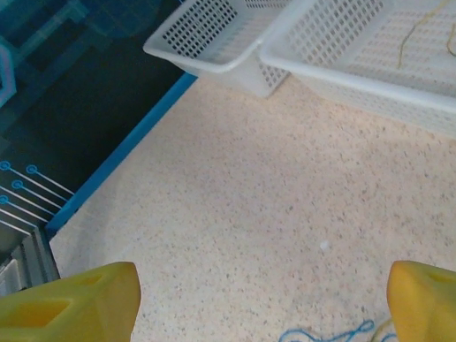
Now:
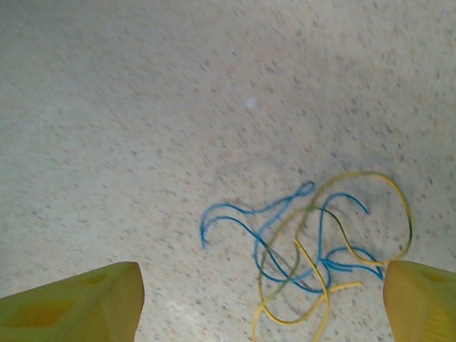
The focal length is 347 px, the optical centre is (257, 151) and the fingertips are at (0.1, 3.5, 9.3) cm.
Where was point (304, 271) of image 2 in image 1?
out of view
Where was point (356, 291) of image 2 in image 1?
out of view
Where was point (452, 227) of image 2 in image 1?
out of view
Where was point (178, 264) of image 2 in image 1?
out of view
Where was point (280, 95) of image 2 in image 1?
[348, 241]
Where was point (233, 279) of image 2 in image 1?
out of view
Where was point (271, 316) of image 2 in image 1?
out of view
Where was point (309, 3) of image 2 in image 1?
[373, 168]
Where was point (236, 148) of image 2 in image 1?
[310, 281]
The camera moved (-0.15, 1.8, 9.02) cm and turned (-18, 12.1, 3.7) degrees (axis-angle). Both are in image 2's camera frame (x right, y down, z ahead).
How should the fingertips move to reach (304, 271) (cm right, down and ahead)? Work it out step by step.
Match in image 1: out of view, so can't triangulate
Depth by eye ≈ 22.8 cm
Right of the camera = (x - centre x) · depth / focal length = (304 - 257) · 22.8 / 347 = 3.1 cm
Down from the camera = (y - centre y) · depth / focal length = (271 - 151) · 22.8 / 347 = 7.9 cm
Offset = (right, down, depth) - fingertips = (3.1, 7.9, 22.8) - (0.1, 3.5, 9.3) = (3.0, 4.4, 13.5) cm
Between the fingers? no
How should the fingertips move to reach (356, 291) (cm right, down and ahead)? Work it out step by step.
Match in image 1: out of view, so can't triangulate
Depth by eye ≈ 21.3 cm
Right of the camera = (x - centre x) · depth / focal length = (356 - 257) · 21.3 / 347 = 6.1 cm
Down from the camera = (y - centre y) · depth / focal length = (291 - 151) · 21.3 / 347 = 8.6 cm
Offset = (right, down, depth) - fingertips = (6.1, 8.6, 21.3) - (0.1, 3.5, 9.3) = (6.0, 5.1, 12.0) cm
Between the fingers? no
